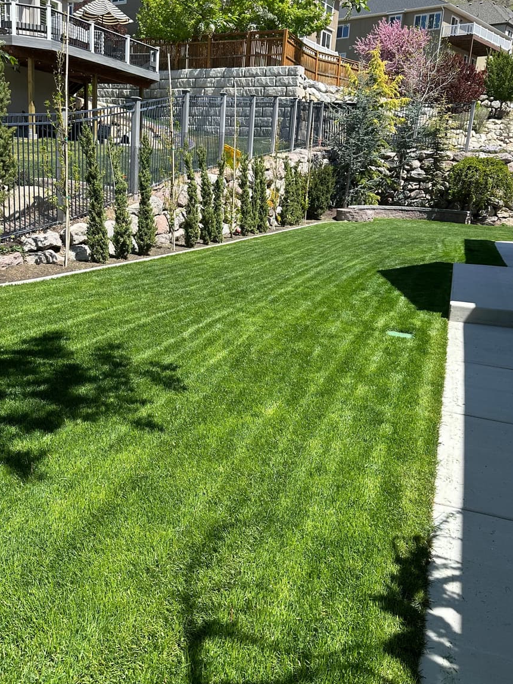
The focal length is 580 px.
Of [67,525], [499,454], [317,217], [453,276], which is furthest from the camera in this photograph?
[317,217]

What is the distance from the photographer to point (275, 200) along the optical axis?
1552 cm

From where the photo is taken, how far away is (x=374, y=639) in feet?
7.87

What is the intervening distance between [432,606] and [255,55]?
22782mm

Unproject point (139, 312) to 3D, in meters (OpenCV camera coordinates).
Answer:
(-1.32, -0.33, 6.50)

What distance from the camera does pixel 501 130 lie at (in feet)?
91.7

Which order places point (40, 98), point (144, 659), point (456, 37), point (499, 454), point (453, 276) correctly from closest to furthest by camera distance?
point (144, 659), point (499, 454), point (453, 276), point (40, 98), point (456, 37)

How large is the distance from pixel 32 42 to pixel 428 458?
19140 mm

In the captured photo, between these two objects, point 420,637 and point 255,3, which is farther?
point 255,3

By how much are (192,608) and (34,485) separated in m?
1.26

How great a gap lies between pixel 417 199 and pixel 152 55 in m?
12.6

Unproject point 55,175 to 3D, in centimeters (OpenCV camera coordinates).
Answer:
(-335, -278, 950)

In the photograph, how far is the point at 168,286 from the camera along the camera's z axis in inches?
310

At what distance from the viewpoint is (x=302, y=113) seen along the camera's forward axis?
60.0 feet

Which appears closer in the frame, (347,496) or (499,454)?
(347,496)

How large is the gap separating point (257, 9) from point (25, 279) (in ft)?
70.1

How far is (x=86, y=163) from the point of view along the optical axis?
9.26 metres

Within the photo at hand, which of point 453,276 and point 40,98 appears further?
point 40,98

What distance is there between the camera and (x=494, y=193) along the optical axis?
18238 mm

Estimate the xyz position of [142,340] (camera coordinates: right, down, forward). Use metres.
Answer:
(-1.10, -0.02, 5.53)

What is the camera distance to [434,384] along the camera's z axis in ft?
16.6

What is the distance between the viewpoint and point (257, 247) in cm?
1173

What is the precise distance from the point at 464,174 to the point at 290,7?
43.5 ft
